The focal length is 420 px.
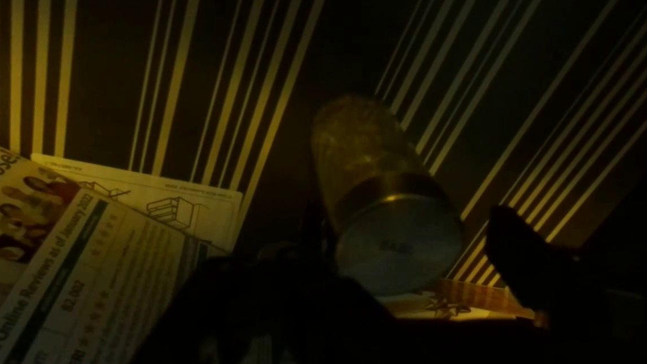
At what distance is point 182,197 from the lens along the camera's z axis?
0.744ft

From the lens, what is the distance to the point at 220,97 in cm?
20.0

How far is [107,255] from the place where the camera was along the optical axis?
0.187 meters

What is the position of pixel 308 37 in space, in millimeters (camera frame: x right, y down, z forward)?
(-7, -65, 190)

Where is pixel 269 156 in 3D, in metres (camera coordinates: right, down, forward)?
(-0.029, -0.014, 0.220)

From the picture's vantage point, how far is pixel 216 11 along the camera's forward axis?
18.0 cm

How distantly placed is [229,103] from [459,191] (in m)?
0.140

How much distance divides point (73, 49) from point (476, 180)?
0.701ft

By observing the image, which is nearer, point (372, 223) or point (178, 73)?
point (372, 223)

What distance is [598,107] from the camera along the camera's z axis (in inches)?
8.91

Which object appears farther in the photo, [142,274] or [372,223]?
[142,274]

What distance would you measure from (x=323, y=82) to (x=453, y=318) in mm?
203

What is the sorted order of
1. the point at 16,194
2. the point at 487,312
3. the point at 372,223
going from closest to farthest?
the point at 372,223 < the point at 16,194 < the point at 487,312

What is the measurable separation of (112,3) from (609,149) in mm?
267

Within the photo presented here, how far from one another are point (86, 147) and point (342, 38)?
0.134 metres

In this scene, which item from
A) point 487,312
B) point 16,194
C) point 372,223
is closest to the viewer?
point 372,223

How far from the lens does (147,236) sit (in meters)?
0.212

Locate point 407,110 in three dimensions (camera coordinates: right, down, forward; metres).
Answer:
(0.043, -0.037, 0.216)

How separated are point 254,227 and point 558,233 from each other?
196 mm

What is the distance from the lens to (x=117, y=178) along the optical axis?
0.214 metres

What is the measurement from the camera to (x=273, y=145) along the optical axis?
21.7 cm

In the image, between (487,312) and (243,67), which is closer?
(243,67)

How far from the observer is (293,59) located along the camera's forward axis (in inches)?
7.67
